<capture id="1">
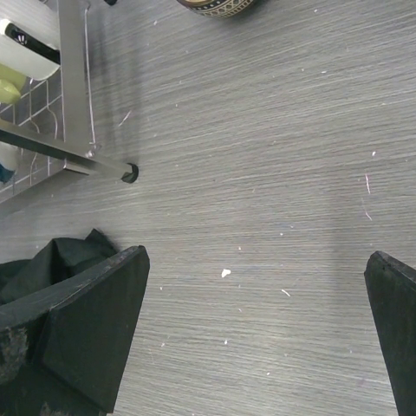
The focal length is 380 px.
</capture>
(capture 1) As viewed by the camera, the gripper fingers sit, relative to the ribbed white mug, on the right.
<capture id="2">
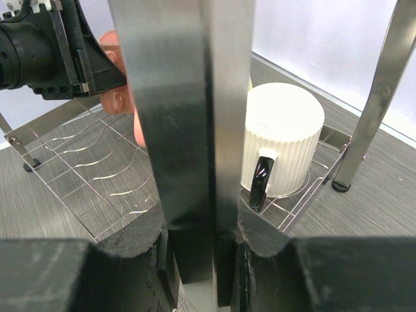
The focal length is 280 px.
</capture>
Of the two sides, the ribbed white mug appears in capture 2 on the right.
